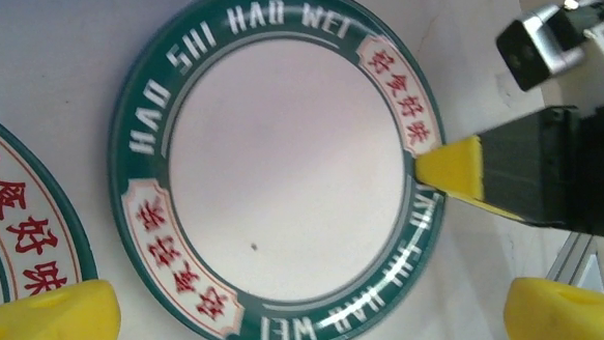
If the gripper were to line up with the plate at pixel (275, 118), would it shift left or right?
left
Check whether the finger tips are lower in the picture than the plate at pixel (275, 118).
yes
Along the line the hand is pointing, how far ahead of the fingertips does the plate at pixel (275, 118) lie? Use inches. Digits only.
5.0
